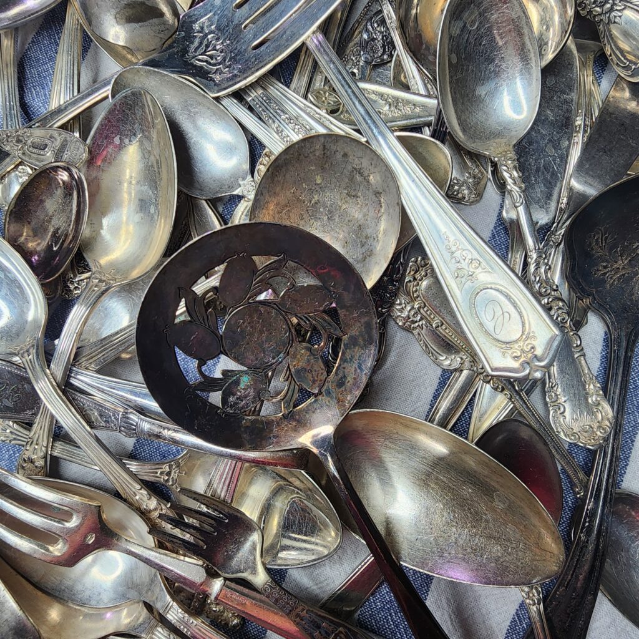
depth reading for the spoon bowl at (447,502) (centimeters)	32.4
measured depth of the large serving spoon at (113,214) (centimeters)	34.6
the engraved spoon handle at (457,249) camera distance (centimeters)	30.6
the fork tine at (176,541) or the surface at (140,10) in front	fork tine at (176,541)
